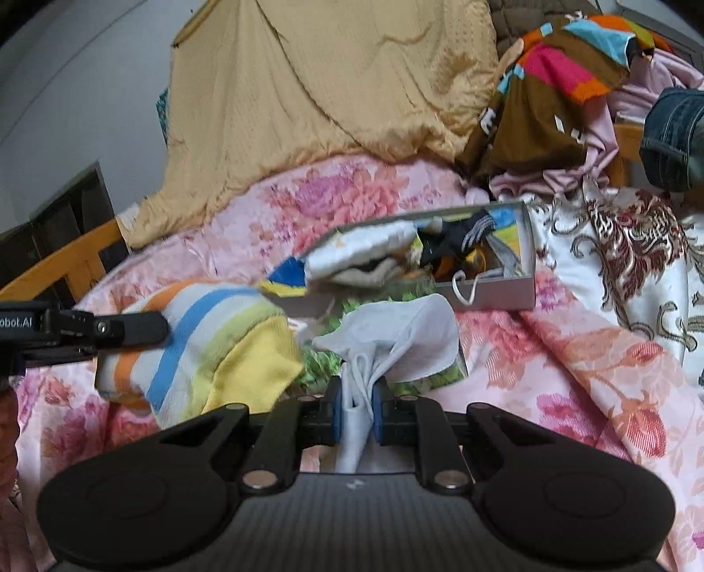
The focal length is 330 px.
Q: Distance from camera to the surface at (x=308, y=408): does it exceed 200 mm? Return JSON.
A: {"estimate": false}
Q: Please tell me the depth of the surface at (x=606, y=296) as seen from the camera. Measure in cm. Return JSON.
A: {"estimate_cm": 25.7}
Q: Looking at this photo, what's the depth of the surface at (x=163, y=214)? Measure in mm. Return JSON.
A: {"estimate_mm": 762}
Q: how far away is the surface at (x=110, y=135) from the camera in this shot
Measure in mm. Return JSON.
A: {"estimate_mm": 1085}
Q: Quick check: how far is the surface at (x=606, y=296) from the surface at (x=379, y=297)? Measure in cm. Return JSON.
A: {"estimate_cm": 23.4}
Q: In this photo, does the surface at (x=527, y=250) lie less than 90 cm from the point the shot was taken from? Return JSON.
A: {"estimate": true}
